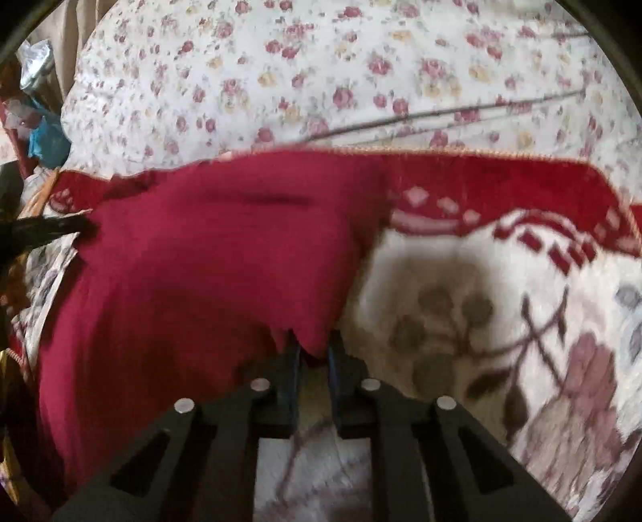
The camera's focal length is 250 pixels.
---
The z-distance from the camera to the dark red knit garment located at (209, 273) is fifteen centimetres.
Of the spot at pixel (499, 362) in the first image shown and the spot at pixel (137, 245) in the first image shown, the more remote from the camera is the spot at pixel (137, 245) in the first image shown.
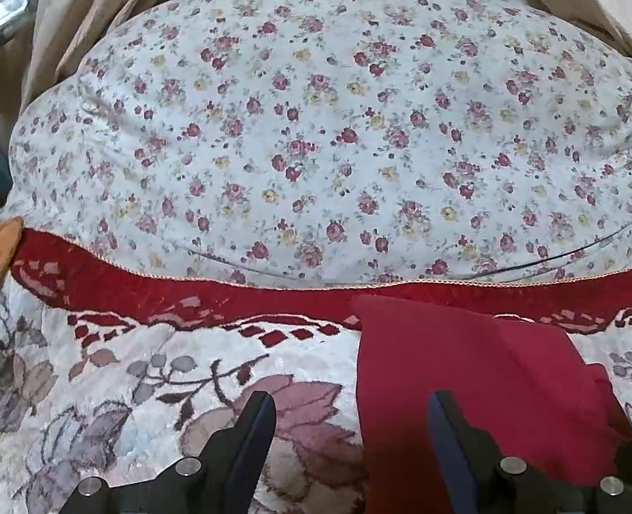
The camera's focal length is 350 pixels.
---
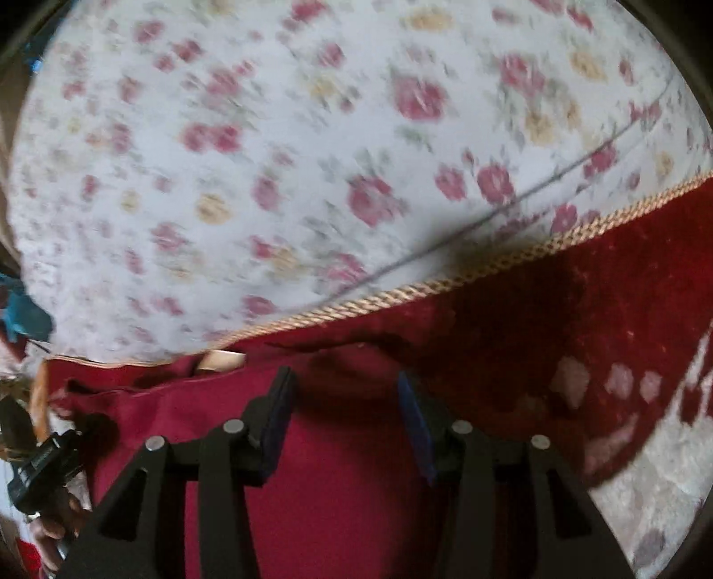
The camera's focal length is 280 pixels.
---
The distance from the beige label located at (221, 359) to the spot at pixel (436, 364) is sixteen centimetres.
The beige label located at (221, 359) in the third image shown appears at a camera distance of twenty centimetres.
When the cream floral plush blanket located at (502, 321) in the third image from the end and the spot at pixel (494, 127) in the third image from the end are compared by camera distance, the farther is the spot at pixel (494, 127) in the third image from the end.
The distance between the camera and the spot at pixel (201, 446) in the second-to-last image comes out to twenty-three centimetres.
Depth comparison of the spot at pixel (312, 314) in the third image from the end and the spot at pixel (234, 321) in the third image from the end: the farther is the spot at pixel (234, 321) in the third image from the end.
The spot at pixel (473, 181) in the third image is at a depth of twelve centimetres.
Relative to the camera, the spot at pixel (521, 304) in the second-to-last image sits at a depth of forty-five centimetres.
